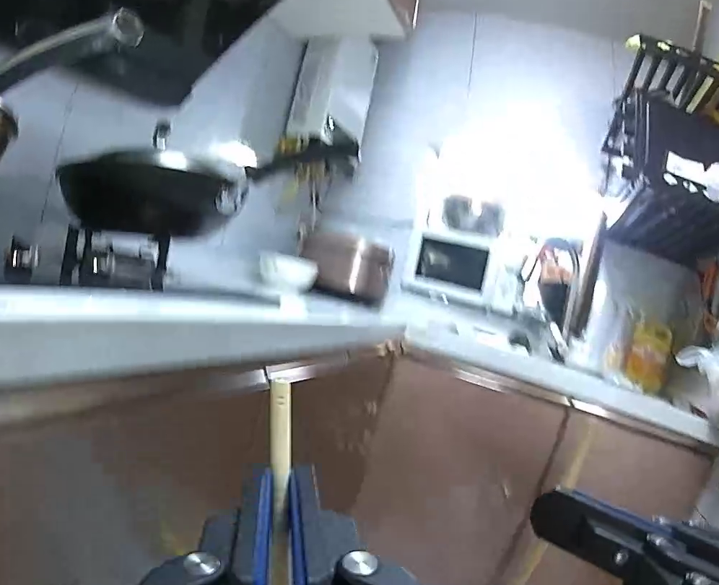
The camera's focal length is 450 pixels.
| the wooden chopstick @ [279, 430] distance from lens | 11.3 centimeters |
| Distance (the wooden chopstick @ [279, 430], the spot at pixel [550, 265]) | 147.3 centimeters |
| depth reading for the spot at pixel [475, 532] | 96.9 centimeters |
| the spot at pixel [101, 28] camera distance | 19.0 centimeters |
| the spot at pixel [550, 265] observed depth | 141.5 centimeters |
| depth reading for the spot at pixel [81, 375] | 25.2 centimeters |
